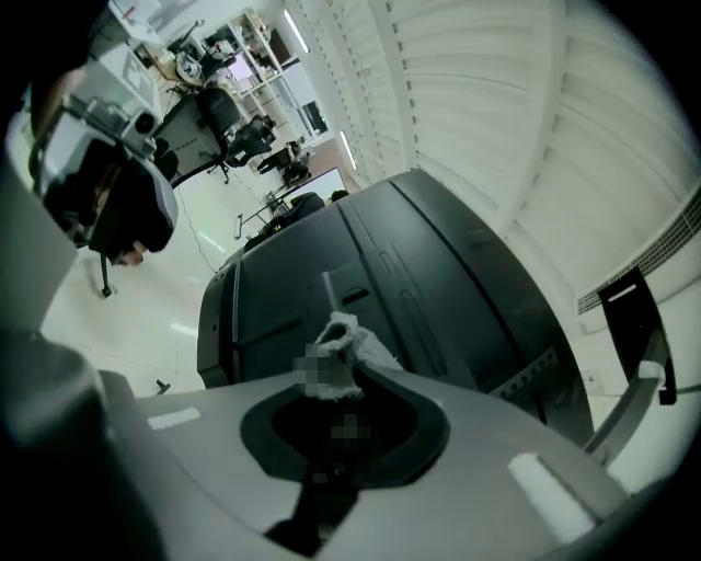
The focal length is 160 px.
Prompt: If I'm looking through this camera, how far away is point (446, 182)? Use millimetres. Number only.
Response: 1842

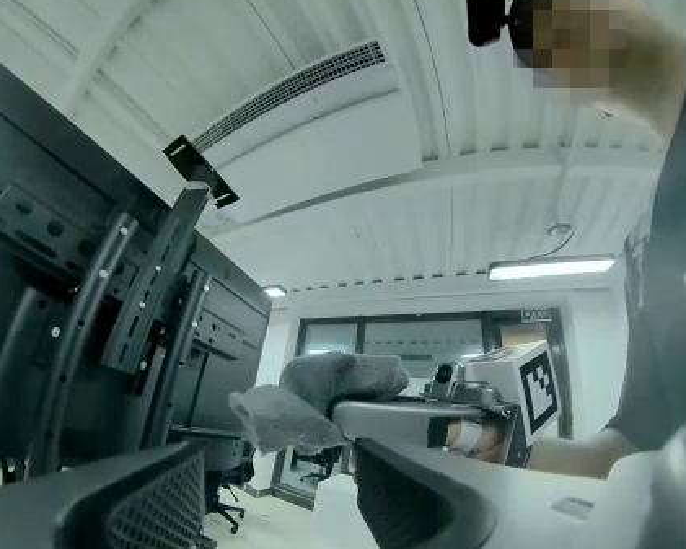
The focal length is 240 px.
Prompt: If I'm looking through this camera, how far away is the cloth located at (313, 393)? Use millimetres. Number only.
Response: 139

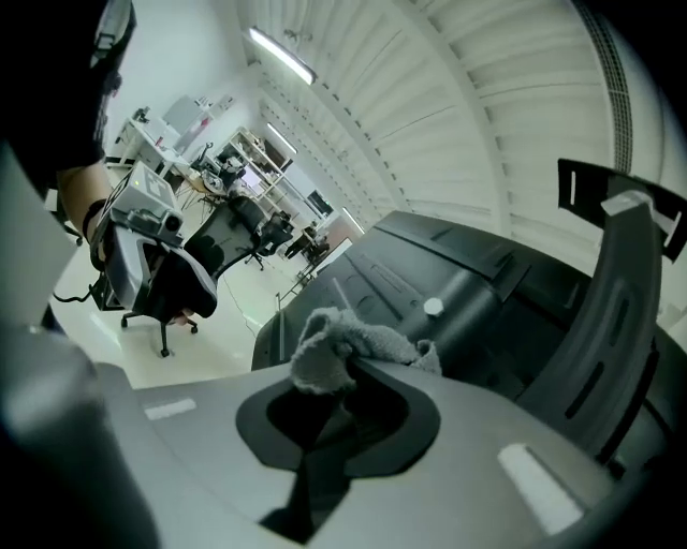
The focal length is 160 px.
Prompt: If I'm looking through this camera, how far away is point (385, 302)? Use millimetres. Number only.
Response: 202

